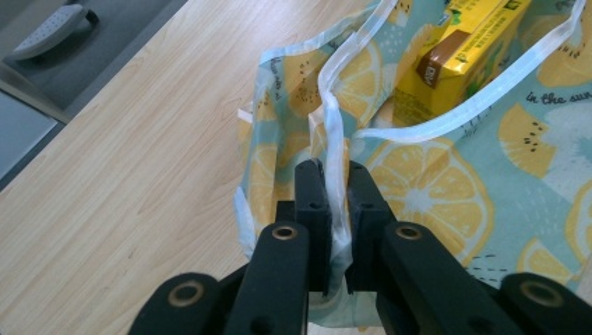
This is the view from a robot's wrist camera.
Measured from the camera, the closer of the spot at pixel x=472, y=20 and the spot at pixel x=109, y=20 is the spot at pixel x=472, y=20.
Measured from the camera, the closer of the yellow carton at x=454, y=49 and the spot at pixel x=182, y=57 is the yellow carton at x=454, y=49.
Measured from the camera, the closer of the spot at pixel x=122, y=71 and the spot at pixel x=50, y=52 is the spot at pixel x=122, y=71.
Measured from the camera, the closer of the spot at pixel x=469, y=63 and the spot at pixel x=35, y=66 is the spot at pixel x=469, y=63.
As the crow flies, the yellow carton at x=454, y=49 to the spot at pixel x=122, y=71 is 0.387 m.
